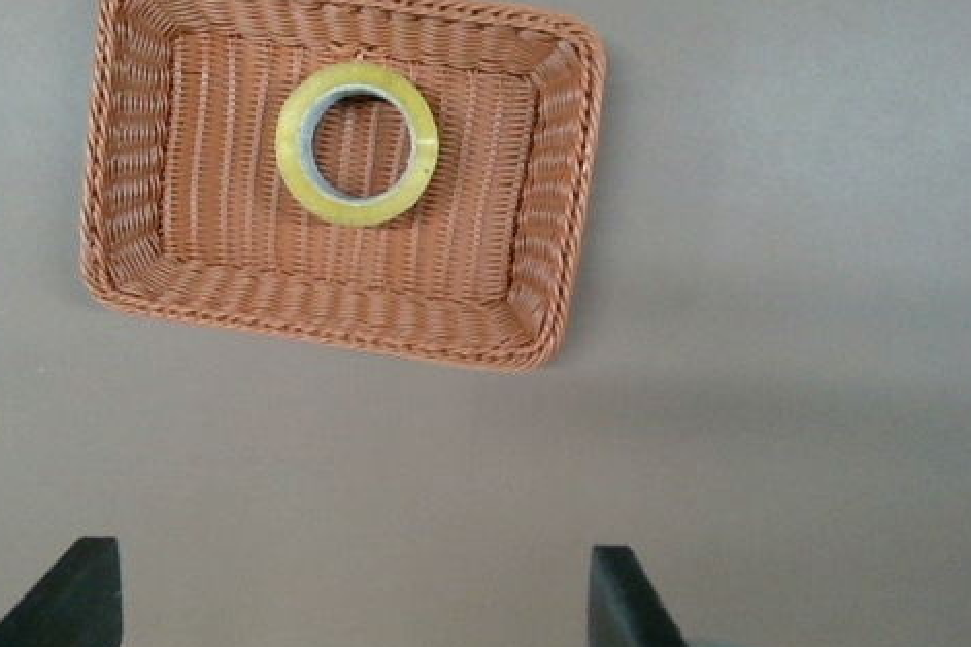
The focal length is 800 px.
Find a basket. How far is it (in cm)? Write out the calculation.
Pixel: (130, 157)
Endpoints: (88, 128), (588, 199)
Size in the image = √((588 - 88)² + (199 - 128)²) = 505 px
Real size ≈ 34.6 cm
Depth = focal length · real size / size in the image = 800 · 34.6 / 505 = 54.8 cm
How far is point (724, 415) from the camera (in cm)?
62.6
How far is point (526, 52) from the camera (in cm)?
56.1
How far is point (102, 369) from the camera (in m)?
0.635
